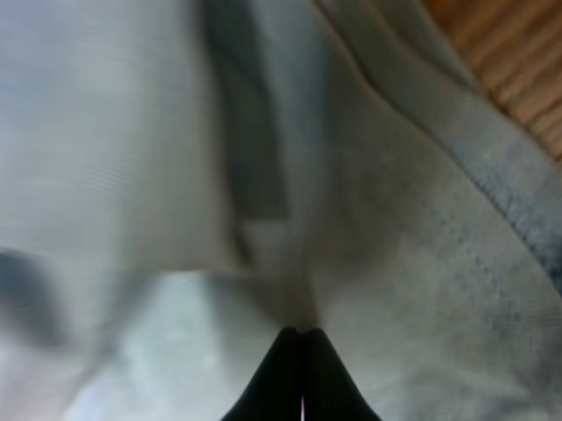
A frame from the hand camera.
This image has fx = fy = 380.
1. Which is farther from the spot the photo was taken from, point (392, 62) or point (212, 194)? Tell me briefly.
That would be point (212, 194).
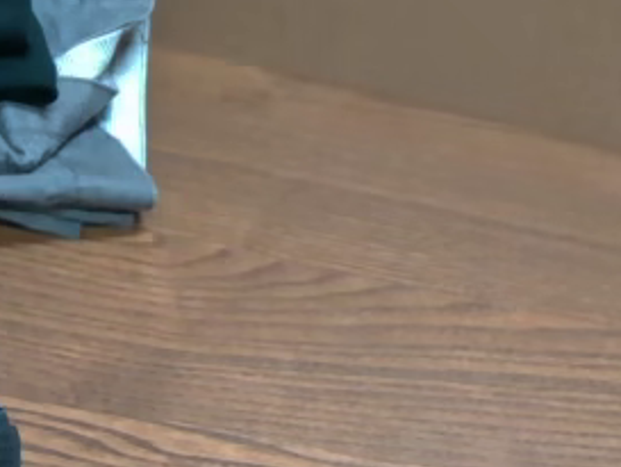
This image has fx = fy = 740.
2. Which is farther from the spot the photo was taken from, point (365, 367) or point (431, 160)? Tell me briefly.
That would be point (431, 160).
